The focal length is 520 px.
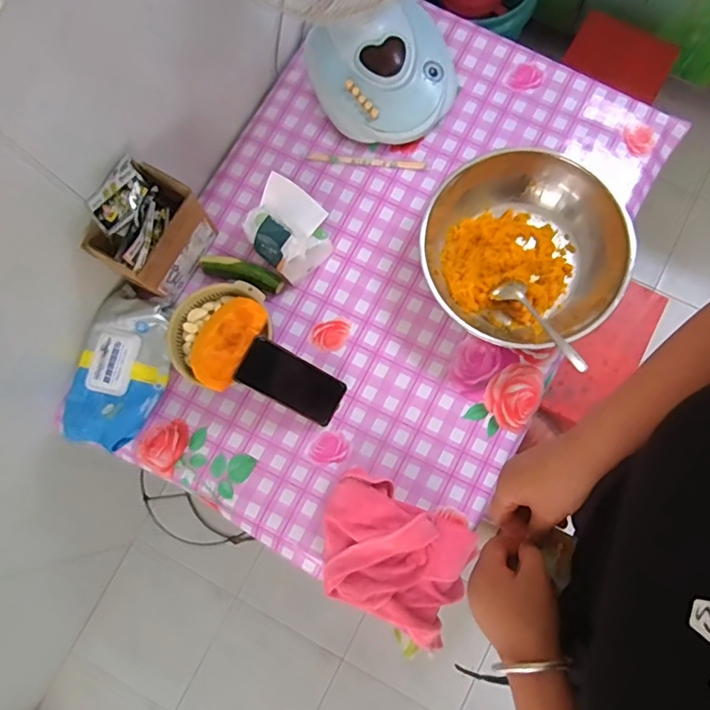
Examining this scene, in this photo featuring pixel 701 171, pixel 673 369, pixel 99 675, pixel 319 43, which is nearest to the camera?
pixel 673 369

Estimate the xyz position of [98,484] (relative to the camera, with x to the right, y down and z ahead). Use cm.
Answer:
(-60.9, 31.1, 127.1)

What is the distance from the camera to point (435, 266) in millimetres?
820

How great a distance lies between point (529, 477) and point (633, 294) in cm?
73.7

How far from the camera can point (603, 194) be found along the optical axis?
767mm

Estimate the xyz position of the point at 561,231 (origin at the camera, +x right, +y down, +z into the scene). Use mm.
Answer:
(342, -204, 841)

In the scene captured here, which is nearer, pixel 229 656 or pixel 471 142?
pixel 471 142

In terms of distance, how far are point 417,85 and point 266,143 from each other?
27.4 cm

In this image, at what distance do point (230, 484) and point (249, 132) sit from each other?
59.1 cm

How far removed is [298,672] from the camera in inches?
48.17

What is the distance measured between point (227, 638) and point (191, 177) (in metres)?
1.058

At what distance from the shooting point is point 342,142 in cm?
90.2

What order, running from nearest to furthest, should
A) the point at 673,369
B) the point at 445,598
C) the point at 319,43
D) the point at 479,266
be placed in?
the point at 673,369 < the point at 445,598 < the point at 479,266 < the point at 319,43

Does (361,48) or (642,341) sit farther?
(642,341)

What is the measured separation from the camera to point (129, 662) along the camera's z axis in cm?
124.3

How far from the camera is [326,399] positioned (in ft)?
2.588

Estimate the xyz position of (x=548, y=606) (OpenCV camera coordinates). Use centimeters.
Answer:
(15.9, 20.6, 40.8)

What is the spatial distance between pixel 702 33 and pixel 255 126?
113.1cm

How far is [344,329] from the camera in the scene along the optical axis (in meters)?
0.835

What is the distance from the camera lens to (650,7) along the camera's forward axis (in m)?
1.241

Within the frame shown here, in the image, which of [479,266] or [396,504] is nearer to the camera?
[396,504]

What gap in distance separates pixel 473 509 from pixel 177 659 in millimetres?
916

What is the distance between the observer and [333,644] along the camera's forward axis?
1213 mm
